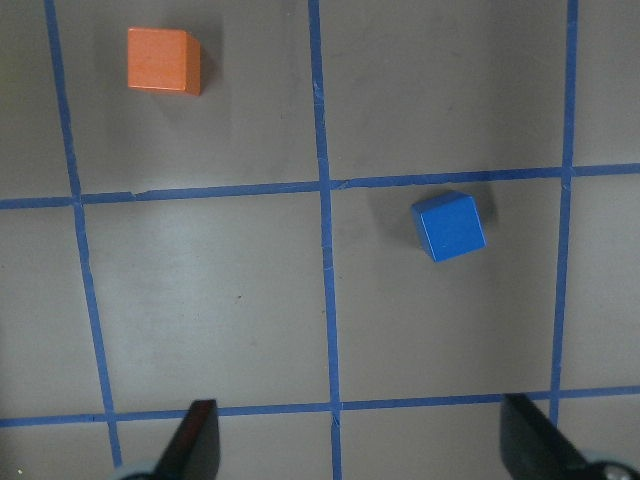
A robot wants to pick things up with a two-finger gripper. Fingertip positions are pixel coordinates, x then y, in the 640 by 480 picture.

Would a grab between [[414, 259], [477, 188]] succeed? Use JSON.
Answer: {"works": true}

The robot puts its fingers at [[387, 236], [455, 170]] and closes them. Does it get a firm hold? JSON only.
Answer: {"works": false, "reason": "slips"}

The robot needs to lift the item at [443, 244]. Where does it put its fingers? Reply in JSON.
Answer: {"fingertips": [[408, 235], [480, 212]]}

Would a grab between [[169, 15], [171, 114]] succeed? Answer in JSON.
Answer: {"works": true}

